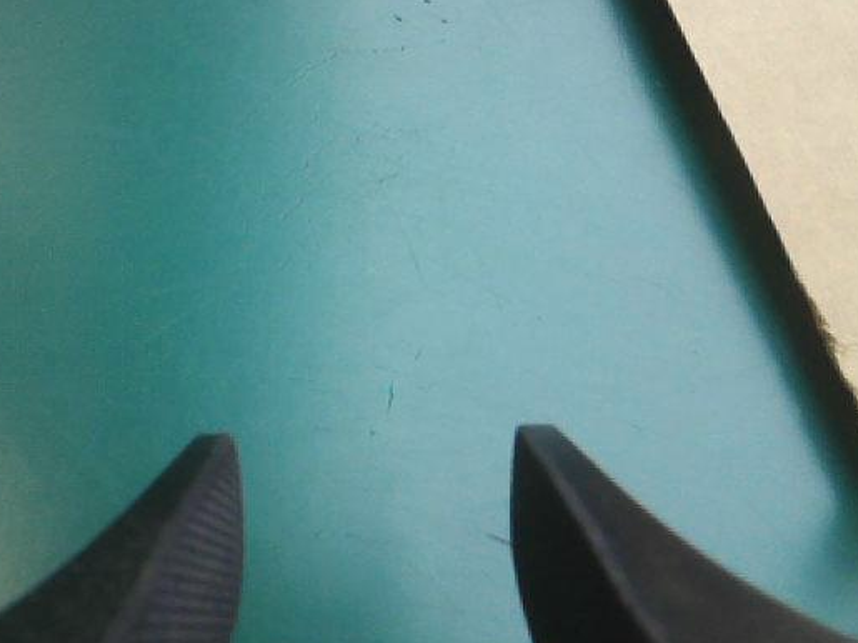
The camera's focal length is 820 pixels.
The teal-green table cover at (259, 162) stays put; if you carried the flat brown cardboard box at (808, 79) there, would you move it right or left across the image?
a) right b) left
Answer: b
Looking at this image, if the gripper moves 12 cm forward, will the fingertips travel beyond the teal-green table cover at (259, 162)?
a) No b) Yes
Answer: a
Retreating from the flat brown cardboard box at (808, 79): gripper down or up in the image?
a) up b) down
Answer: b
If the gripper were moved 10 cm forward, would its fingertips pass beyond the flat brown cardboard box at (808, 79)?
a) No b) Yes
Answer: a
